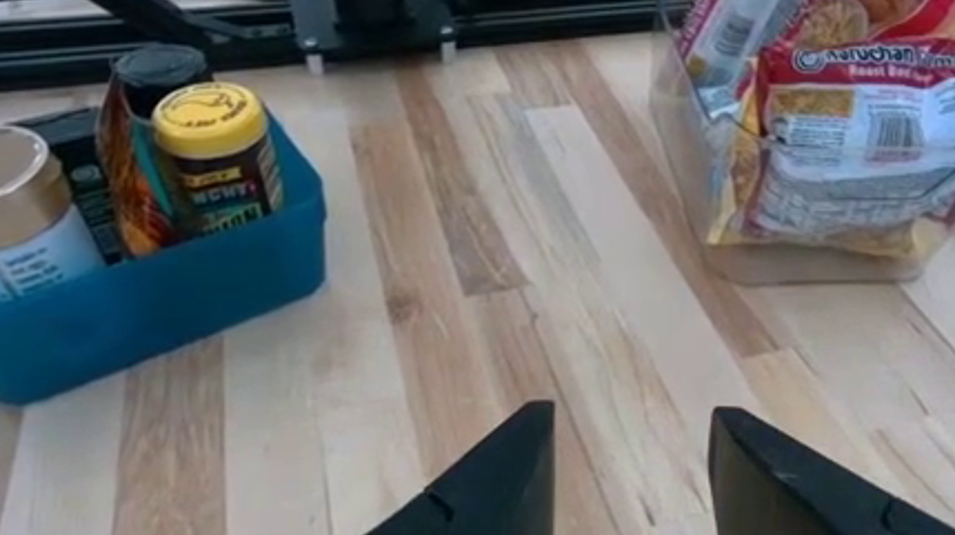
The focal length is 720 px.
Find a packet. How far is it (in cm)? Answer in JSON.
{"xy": [882, 109], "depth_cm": 36.2}
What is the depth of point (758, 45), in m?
0.515
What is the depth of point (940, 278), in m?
0.461
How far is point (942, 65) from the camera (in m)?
0.366
